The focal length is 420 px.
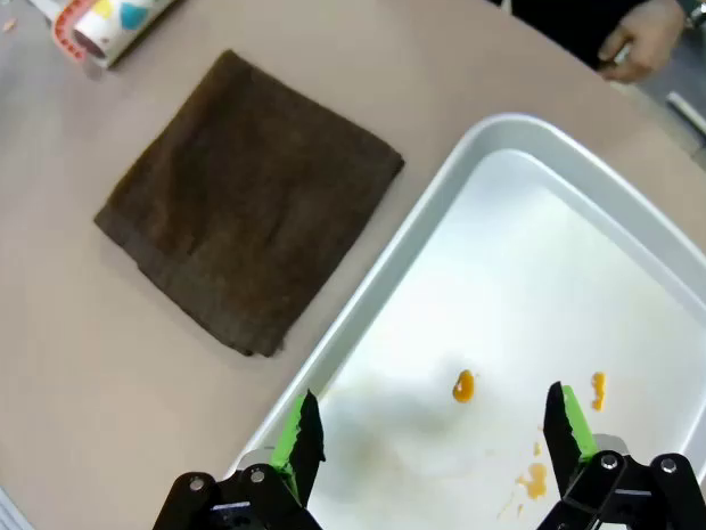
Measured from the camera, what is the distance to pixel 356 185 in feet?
0.838

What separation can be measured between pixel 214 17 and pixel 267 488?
0.352m

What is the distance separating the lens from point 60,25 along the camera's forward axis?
0.740 feet

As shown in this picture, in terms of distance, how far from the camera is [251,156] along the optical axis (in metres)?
0.259

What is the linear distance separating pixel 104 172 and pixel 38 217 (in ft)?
0.235

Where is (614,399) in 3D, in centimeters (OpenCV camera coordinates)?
(17.7, 8.9, 23.2)

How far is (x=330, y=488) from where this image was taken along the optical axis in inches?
8.87

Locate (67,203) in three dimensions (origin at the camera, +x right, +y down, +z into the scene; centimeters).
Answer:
(-21.9, -4.9, 26.6)

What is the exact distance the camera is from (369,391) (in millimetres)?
237

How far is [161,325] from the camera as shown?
0.247m

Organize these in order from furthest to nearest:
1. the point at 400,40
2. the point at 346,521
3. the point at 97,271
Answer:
the point at 400,40, the point at 97,271, the point at 346,521

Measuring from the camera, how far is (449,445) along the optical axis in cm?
23.0

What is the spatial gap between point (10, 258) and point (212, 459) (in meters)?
0.234

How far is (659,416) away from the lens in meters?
0.228

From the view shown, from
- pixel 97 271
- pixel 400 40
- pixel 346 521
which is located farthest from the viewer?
pixel 400 40

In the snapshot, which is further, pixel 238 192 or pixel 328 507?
pixel 238 192

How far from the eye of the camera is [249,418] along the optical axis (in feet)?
0.770

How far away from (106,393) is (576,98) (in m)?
0.413

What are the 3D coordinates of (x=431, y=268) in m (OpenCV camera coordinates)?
(0.048, 0.002, 0.251)

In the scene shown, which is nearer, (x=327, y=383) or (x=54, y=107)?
(x=327, y=383)

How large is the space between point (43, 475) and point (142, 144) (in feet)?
0.877

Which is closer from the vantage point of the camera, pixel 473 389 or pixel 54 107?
pixel 473 389

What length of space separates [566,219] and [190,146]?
10.20 inches
